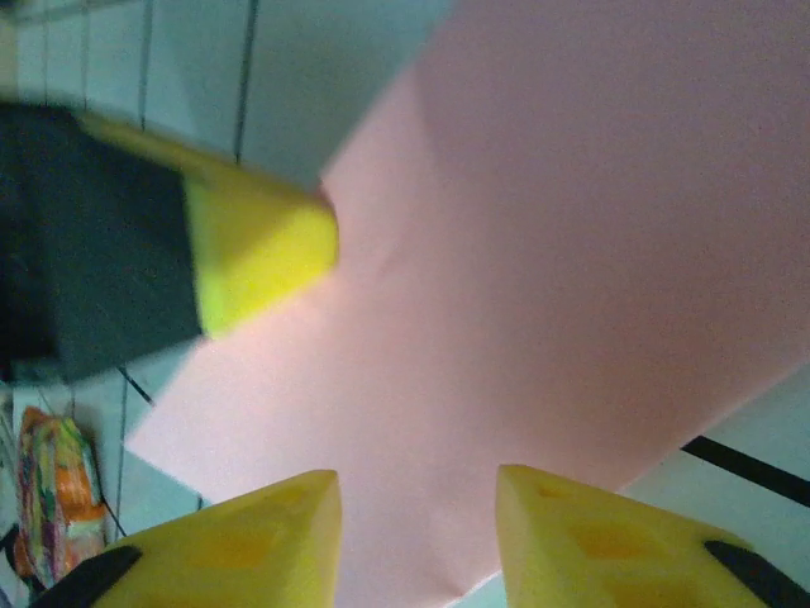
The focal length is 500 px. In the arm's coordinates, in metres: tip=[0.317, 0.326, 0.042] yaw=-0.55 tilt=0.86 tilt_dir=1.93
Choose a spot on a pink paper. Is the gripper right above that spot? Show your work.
Pink paper: pixel (570, 281)
Spot straight below the gripper: (503, 459)
Offset right in the picture ≈ 0.018 m
Offset up in the picture ≈ 0.039 m
Picture right, in the arm's axes = (cos(yaw), sin(yaw)) = (cos(-0.55), sin(-0.55)) = (0.853, -0.523)
Picture up, in the arm's axes = (-sin(yaw), cos(yaw)) = (0.523, 0.853)
Move = offset right × picture right + offset up × picture up = 0.018 × (0.853, -0.523) + 0.039 × (0.523, 0.853) = (0.036, 0.024) m
Target = tip + move = (0.317, 0.326) + (0.036, 0.024) = (0.353, 0.350) m
Distance to move = √(0.036² + 0.024²) = 0.043 m
Lined up (within 0.02 m)? 0.043 ≥ 0.02, so no
